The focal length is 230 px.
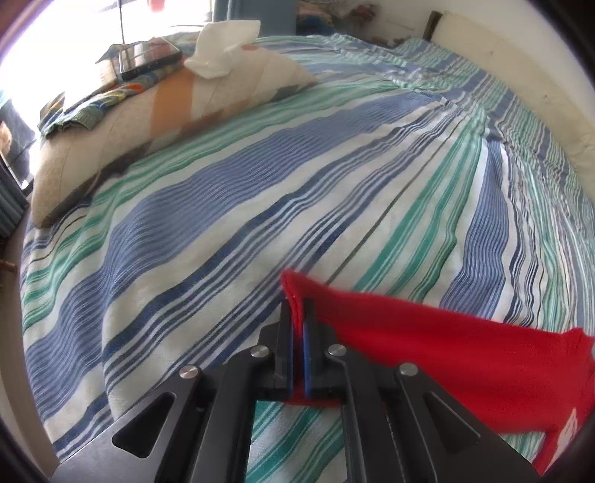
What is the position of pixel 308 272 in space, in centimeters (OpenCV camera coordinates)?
(0.8, 1.4, 12.5)

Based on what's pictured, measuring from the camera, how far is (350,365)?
2.67 inches

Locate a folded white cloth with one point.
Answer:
(219, 48)

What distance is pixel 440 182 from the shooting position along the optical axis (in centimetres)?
19.7

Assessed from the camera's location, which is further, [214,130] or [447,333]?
[214,130]

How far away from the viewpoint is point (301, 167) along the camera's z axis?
0.173 metres

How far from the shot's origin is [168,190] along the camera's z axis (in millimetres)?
146

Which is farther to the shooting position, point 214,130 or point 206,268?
point 214,130

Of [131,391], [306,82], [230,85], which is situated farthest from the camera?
[306,82]

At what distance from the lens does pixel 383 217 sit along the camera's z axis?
0.508ft

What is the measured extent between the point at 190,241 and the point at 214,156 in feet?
0.279

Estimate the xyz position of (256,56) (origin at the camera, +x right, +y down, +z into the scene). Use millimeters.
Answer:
(-47, -236, 210)

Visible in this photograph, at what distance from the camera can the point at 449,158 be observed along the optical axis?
0.747 feet

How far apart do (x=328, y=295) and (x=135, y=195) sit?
0.496 feet

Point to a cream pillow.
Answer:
(167, 107)

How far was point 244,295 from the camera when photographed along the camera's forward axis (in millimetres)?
115

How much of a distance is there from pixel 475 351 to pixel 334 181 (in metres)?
0.159

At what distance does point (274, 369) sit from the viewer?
7.1cm

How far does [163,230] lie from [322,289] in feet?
0.335
